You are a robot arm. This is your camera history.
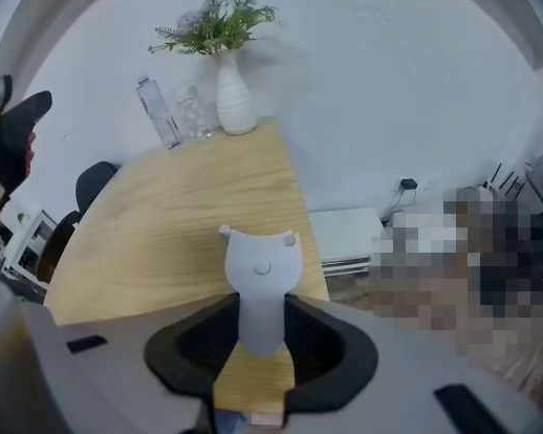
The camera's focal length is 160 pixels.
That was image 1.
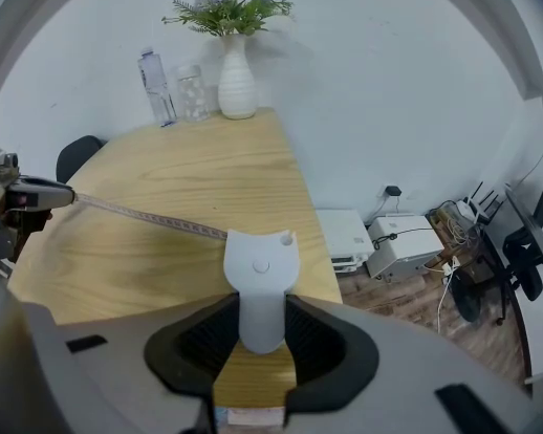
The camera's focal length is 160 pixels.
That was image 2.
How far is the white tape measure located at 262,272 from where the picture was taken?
10.8 cm.
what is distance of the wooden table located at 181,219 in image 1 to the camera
21.5 cm.
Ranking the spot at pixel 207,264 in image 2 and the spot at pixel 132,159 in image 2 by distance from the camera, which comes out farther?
The spot at pixel 132,159 in image 2.
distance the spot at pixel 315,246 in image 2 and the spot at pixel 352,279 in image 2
90.6 cm.
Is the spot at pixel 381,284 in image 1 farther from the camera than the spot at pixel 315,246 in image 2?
Yes.
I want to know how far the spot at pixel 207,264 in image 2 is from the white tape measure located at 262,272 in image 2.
5.2 cm.
